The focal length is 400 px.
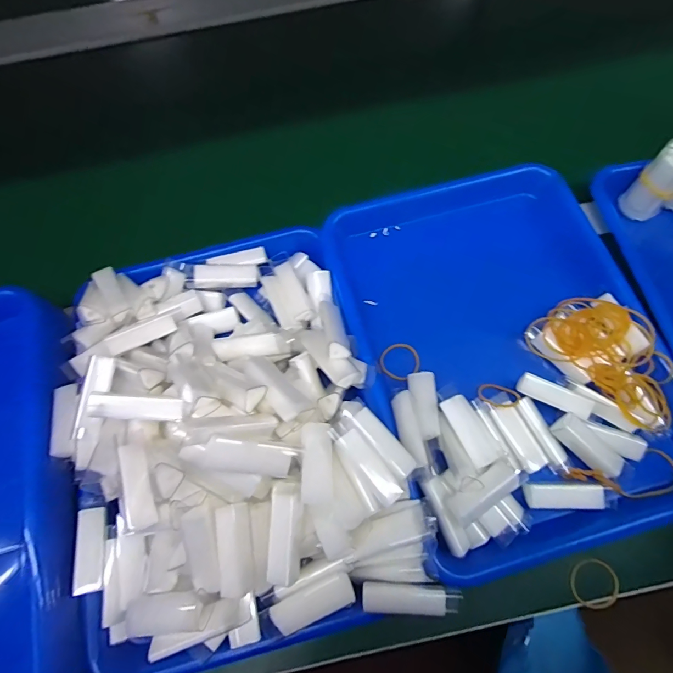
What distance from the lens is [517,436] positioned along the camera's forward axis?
32.2 centimetres

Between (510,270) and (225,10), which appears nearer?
(510,270)

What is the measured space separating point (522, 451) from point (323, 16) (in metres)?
0.634

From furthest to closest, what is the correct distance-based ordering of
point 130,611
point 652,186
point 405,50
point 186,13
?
point 405,50, point 186,13, point 652,186, point 130,611

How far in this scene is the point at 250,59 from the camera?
551 millimetres

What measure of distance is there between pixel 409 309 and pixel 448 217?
108mm

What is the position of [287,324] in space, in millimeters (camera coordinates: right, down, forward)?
(-43, -11, 348)

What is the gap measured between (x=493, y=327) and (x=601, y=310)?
0.088 m

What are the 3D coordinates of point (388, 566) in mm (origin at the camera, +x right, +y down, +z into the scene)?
(36, 160, 276)

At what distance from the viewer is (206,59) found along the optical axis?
0.529 meters

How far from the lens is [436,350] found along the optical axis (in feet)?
1.225

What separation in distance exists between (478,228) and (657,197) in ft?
0.518

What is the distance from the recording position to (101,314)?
1.113 ft

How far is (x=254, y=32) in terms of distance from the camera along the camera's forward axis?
53.5 centimetres

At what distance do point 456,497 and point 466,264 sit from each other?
227 millimetres

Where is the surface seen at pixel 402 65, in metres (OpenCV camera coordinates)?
(0.107, -0.442, 0.647)

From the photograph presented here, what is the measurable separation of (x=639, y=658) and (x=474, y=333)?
1.603ft

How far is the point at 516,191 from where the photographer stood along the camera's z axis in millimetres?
395

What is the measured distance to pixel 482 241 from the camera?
40.4cm

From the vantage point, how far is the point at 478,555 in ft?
0.940

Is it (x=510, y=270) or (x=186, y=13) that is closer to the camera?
(x=510, y=270)

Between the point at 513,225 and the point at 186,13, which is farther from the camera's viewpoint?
the point at 186,13

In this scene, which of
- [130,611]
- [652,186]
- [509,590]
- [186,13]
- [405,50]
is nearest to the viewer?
[130,611]
